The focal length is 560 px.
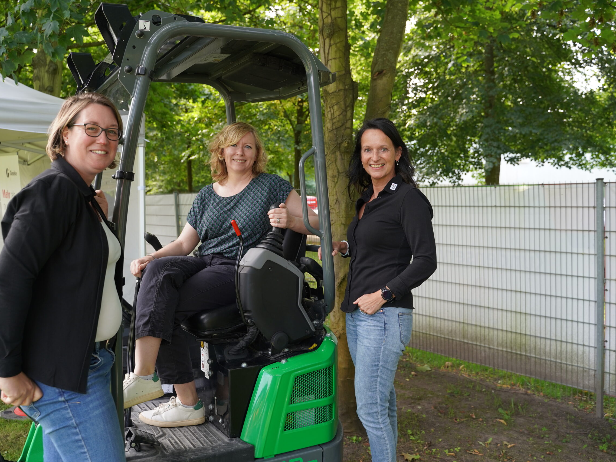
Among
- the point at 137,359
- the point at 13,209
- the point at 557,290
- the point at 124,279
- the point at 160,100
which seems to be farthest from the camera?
the point at 160,100

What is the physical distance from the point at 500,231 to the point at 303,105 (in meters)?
10.7

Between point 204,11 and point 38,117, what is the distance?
316cm

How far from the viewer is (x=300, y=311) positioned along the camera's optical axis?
8.32 feet

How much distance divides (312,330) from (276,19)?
7.39 meters

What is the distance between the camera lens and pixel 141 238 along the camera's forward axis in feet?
20.9

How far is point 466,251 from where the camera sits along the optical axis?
17.8ft

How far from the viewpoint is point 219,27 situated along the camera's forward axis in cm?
229

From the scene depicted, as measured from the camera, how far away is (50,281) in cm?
161

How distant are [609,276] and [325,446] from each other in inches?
112

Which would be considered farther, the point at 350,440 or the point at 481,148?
the point at 481,148

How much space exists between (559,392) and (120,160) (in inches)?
169

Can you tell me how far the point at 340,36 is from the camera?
3800mm

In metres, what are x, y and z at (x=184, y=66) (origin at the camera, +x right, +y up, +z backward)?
(-0.62, 0.83, -2.83)

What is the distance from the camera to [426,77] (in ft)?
48.5

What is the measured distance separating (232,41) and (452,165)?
44.2 ft

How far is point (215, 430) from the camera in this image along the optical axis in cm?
266

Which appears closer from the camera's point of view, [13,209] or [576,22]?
[13,209]

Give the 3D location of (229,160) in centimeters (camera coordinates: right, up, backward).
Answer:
(-39, 35, -280)

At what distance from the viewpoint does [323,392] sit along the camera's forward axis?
265 cm

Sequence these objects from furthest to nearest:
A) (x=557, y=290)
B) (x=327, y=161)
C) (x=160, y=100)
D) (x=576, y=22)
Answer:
(x=576, y=22) > (x=160, y=100) > (x=557, y=290) > (x=327, y=161)

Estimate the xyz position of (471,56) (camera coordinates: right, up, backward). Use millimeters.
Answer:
(3700, 3935, -12729)

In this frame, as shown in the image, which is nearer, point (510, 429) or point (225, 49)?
point (225, 49)
